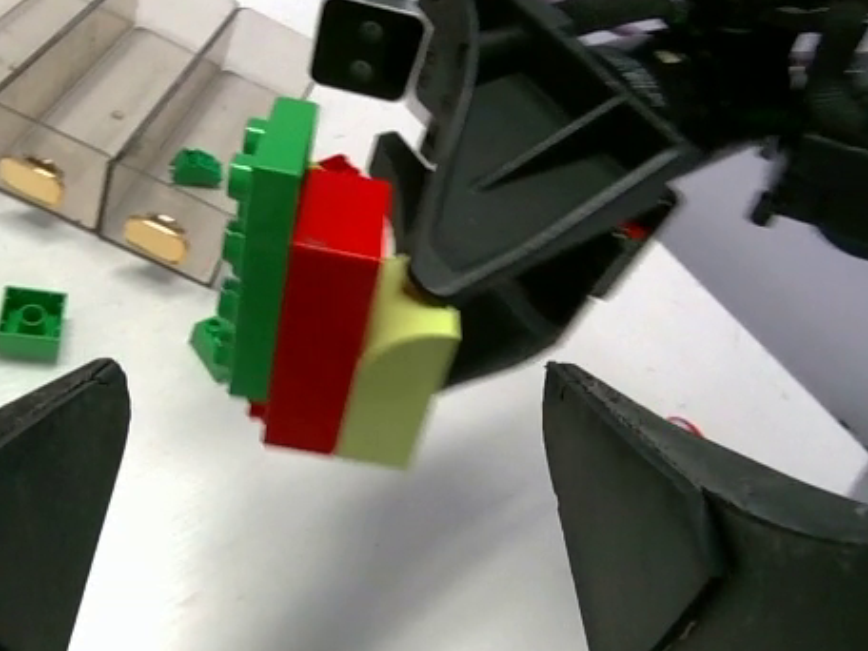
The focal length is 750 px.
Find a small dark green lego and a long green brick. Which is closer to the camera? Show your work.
Small dark green lego: pixel (33, 315), depth: about 40.0 cm
Long green brick: pixel (235, 345), depth: about 16.5 cm
Depths: 16.5 < 40.0
Closer to the camera: long green brick
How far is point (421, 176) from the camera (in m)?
0.272
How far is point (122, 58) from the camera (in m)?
0.580
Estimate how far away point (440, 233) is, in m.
0.174
